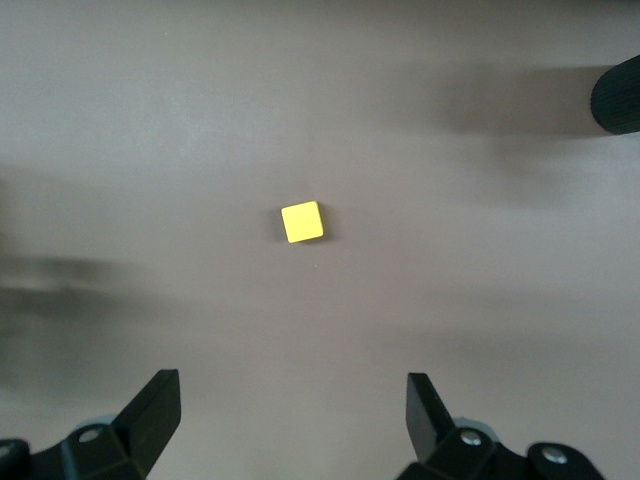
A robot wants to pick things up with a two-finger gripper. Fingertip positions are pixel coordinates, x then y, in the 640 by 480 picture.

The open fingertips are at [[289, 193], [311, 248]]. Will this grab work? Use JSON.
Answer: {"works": true}

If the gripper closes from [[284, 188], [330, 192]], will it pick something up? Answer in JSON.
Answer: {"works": false, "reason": "slips"}

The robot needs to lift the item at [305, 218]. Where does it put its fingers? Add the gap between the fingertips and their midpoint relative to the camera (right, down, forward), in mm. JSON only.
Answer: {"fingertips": [[281, 225], [328, 214]], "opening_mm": 71, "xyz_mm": [-26, -31, 566]}

